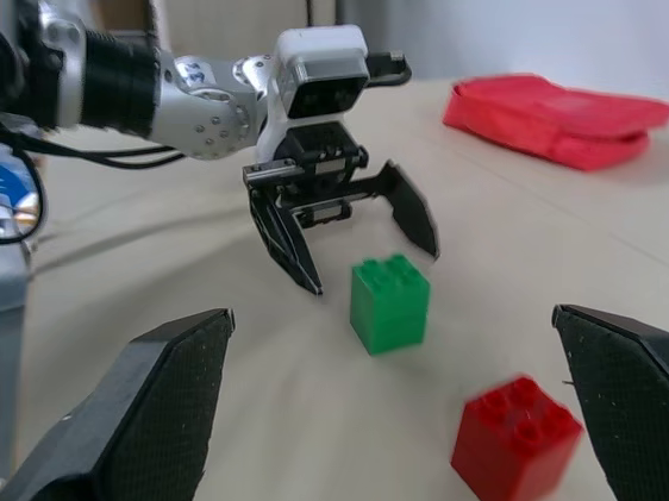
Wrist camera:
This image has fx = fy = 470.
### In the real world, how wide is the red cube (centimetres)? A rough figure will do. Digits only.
5

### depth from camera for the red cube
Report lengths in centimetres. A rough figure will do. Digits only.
15

